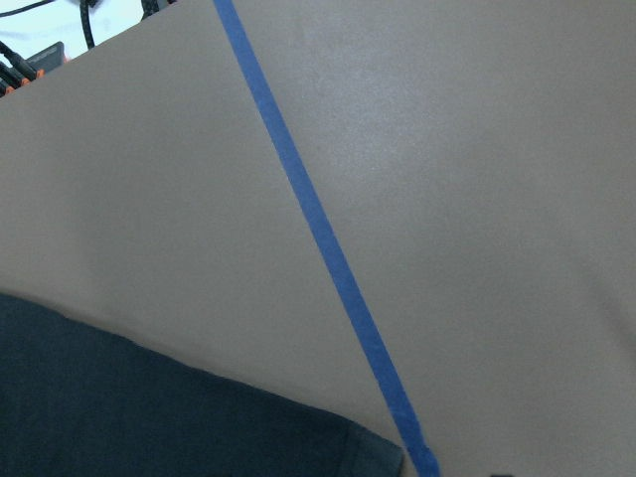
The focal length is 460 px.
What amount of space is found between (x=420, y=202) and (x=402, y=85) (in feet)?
0.208

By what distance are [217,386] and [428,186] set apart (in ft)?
0.467

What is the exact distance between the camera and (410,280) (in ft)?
0.715

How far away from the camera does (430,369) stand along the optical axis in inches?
8.21

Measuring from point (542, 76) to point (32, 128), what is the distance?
28.7 centimetres

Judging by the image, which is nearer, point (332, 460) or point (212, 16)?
point (332, 460)

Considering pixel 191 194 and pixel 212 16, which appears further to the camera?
pixel 212 16

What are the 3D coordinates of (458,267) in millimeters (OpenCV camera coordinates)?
(65, 14, 215)

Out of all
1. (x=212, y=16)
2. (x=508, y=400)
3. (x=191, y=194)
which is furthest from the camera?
(x=212, y=16)

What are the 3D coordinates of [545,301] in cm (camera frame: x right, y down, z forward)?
(10.1, 2.9, 20.6)

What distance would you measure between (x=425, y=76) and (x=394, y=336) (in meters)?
0.133

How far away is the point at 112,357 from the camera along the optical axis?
0.236 m

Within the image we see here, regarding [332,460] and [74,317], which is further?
[74,317]

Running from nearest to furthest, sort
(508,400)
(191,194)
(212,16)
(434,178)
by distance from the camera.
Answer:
(508,400) < (434,178) < (191,194) < (212,16)

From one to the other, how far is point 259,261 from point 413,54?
0.135 metres

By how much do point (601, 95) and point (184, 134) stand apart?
0.214m

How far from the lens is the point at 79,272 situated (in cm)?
25.1

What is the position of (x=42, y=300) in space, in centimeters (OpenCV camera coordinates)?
(-15.1, 3.5, 25.1)

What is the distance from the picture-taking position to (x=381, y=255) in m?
0.223

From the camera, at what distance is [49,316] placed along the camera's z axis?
24.2cm

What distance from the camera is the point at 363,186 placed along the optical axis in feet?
0.761

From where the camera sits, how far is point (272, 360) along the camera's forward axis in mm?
222

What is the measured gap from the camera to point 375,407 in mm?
210
